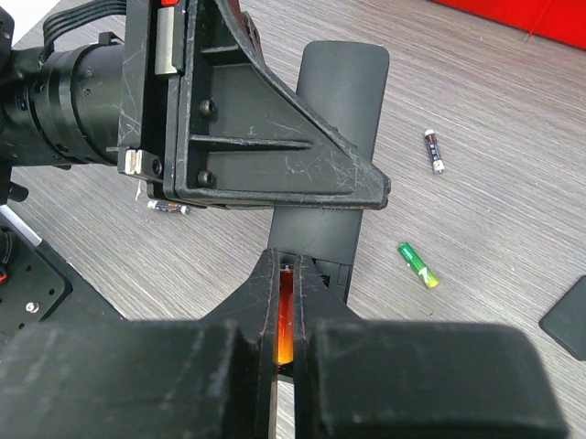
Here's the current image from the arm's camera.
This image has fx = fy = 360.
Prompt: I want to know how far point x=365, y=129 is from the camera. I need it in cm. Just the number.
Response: 15.0

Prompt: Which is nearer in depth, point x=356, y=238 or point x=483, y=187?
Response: point x=356, y=238

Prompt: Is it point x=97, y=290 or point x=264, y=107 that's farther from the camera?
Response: point x=97, y=290

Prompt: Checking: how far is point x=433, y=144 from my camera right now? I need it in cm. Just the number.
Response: 32.6

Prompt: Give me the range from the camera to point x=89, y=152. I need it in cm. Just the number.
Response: 16.8

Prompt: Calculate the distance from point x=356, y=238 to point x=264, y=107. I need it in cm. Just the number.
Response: 6.7

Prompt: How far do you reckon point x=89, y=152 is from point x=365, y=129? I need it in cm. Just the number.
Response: 12.9

